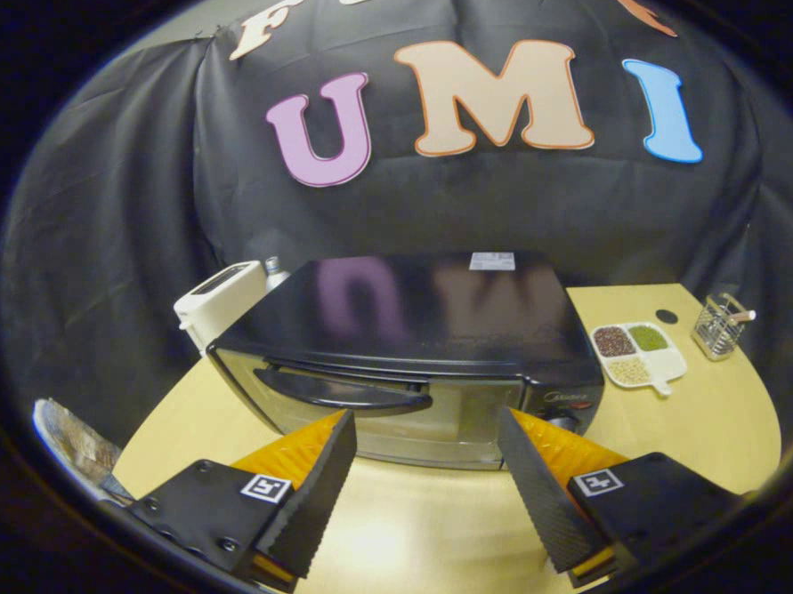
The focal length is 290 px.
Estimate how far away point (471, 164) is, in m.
0.523
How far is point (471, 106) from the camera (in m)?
0.439
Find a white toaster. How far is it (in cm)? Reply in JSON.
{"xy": [219, 301], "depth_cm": 42.3}
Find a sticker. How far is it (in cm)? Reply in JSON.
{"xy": [492, 260], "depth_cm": 32.3}
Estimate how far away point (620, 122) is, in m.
0.382
